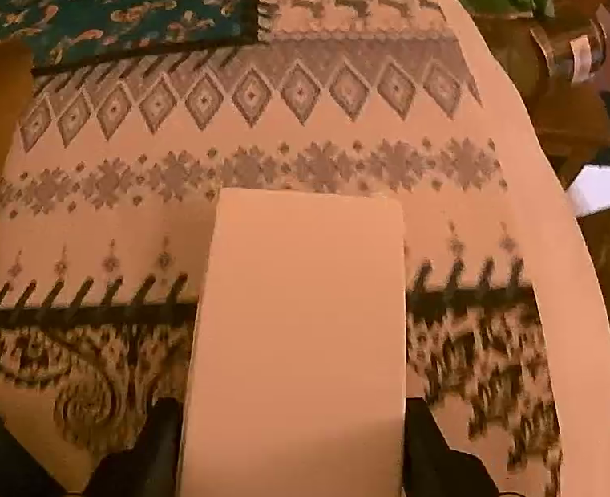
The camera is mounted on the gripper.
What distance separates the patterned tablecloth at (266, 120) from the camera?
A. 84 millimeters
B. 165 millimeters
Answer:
B.
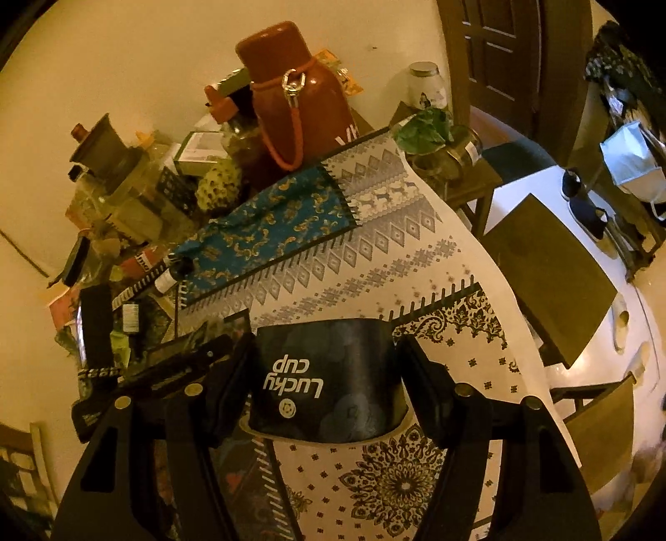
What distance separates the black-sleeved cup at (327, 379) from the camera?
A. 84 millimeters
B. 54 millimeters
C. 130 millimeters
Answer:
A.
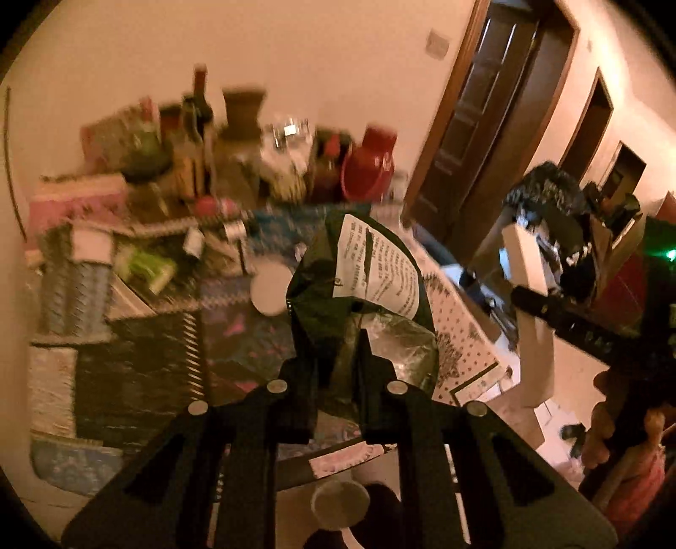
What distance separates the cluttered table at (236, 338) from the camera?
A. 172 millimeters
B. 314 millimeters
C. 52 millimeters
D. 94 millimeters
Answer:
B.
